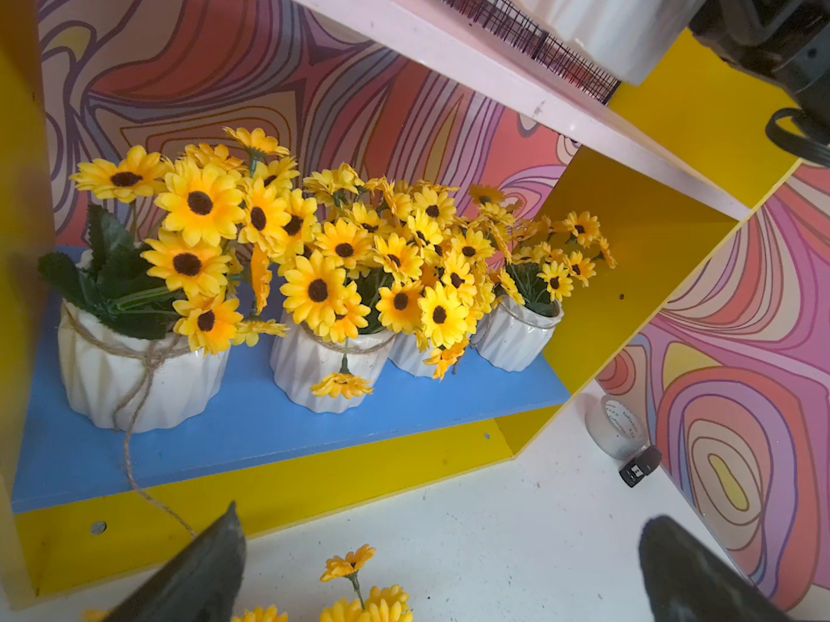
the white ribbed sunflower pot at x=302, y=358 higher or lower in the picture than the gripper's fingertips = higher
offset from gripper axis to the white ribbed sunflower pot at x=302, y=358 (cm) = left: 9.9, down: 7.4
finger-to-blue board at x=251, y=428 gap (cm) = 23.8
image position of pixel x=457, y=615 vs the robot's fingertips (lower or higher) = lower
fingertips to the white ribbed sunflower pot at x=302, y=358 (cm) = 22.1
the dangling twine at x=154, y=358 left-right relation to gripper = left
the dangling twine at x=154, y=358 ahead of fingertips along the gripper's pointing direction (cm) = 12.3
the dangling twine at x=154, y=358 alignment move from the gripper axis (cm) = left: 15.6, down: 3.4
